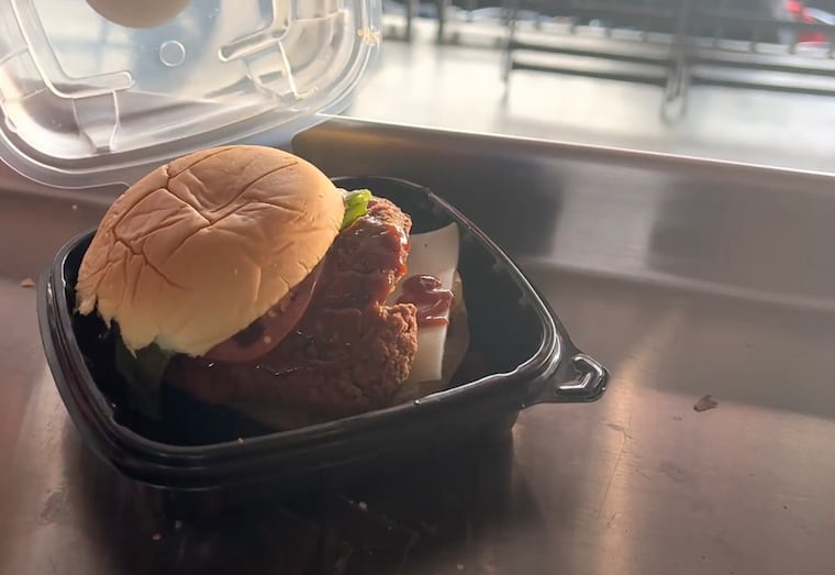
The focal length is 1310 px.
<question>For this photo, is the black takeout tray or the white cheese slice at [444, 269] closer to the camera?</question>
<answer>The black takeout tray, it seems.</answer>
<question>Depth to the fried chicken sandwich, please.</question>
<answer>Roughly 0.474 meters from the viewpoint.</answer>
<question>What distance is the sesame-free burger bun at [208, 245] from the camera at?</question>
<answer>Approximately 0.475 meters.</answer>
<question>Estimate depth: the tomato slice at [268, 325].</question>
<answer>Roughly 0.488 meters from the viewpoint.</answer>
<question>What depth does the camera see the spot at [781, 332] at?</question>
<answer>0.636 meters, roughly.</answer>
